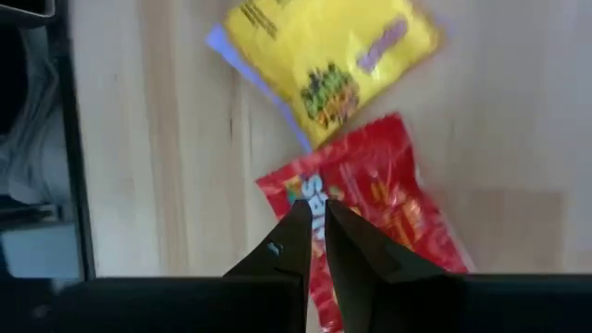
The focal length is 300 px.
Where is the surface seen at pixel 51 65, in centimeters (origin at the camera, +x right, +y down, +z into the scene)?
(-17.4, -7.1, 21.4)

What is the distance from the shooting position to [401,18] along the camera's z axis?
11.3cm

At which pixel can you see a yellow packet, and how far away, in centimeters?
(326, 56), 11.8 centimeters

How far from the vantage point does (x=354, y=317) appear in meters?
0.077

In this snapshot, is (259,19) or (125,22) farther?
(125,22)

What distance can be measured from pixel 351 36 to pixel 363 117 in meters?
0.034

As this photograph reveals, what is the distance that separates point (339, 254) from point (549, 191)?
0.081 metres

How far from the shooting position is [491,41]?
0.109 metres

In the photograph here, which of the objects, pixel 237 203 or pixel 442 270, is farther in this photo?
pixel 237 203

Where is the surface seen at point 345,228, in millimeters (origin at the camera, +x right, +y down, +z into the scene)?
(14, 18, 83)

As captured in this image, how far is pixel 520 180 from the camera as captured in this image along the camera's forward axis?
0.359ft

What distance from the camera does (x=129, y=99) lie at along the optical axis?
0.191 metres

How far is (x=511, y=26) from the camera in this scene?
0.347 feet

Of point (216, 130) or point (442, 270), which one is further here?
point (216, 130)

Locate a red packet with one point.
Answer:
(371,217)

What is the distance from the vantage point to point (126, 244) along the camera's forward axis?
0.682ft

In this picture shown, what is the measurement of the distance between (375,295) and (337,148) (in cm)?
7.4

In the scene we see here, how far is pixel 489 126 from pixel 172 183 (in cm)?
16.5

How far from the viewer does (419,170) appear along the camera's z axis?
12.3 cm
